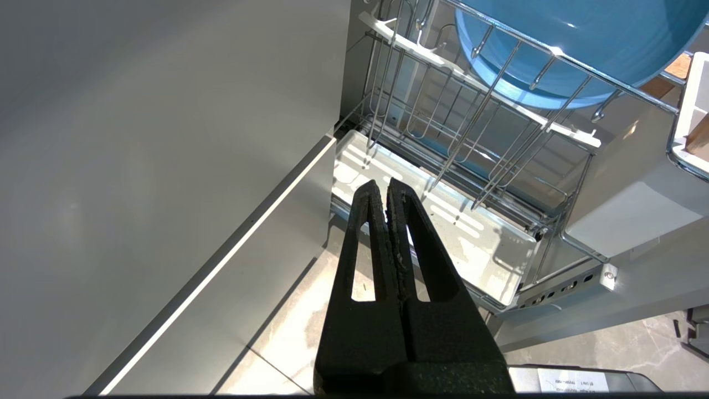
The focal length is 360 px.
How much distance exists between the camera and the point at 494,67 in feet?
1.37

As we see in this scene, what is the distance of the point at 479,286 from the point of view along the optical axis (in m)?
0.62

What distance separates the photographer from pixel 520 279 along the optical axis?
24.51 inches
